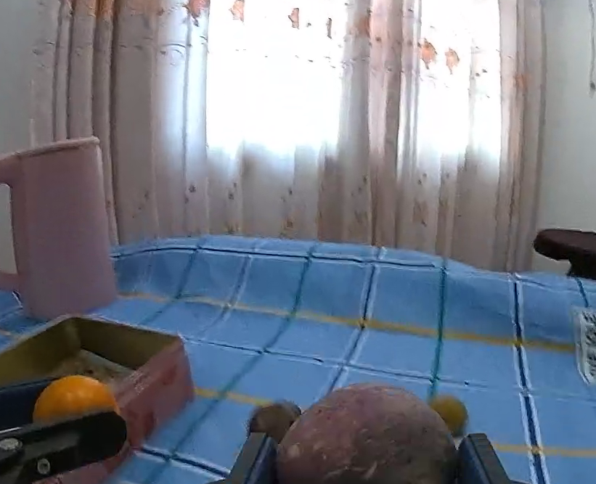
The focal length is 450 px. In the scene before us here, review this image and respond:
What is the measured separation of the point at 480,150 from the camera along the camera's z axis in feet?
6.58

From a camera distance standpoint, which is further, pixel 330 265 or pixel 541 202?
pixel 541 202

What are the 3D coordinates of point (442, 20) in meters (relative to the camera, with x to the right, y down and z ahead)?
(0.567, -0.981, 1.682)

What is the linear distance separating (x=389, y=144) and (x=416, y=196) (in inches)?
10.92

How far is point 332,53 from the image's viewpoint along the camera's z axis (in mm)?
1448

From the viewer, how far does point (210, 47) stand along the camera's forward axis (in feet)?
3.83

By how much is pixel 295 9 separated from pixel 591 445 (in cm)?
141.6

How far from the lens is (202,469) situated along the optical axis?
0.786 ft

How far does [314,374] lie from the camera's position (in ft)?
1.15

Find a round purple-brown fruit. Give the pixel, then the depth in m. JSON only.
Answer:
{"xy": [368, 469], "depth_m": 0.089}

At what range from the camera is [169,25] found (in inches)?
44.05

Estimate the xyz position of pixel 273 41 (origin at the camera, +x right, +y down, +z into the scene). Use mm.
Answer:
(-95, -634, 1306)

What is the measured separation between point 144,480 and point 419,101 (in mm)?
1716

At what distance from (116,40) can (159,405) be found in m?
1.07

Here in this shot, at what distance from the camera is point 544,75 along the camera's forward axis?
2.14 meters

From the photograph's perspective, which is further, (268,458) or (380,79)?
(380,79)

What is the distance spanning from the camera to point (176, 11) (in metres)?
1.12

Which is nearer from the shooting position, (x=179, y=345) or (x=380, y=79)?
(x=179, y=345)
